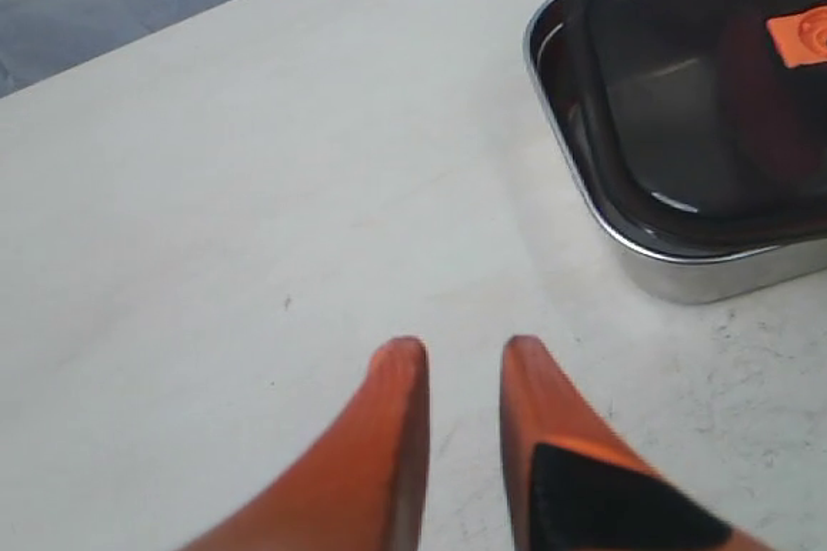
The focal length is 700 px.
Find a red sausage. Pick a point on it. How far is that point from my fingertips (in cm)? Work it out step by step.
Where the fingertips would meet: at (465, 392), depth ~ 12.0 cm
Red sausage: at (760, 93), depth ~ 25.2 cm
Forward = object depth - fingertip depth = 25.2 - 12.0 = 13.2 cm
Right of the fingertips ~ 10.7 cm
Down from the fingertips ~ -7.2 cm
Straight-line distance = sqrt(forward**2 + right**2 + down**2) = sqrt(13.2**2 + 10.7**2 + (-7.2)**2) = 18.5 cm
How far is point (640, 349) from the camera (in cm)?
29.1
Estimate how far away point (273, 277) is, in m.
0.348
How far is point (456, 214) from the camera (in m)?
0.346
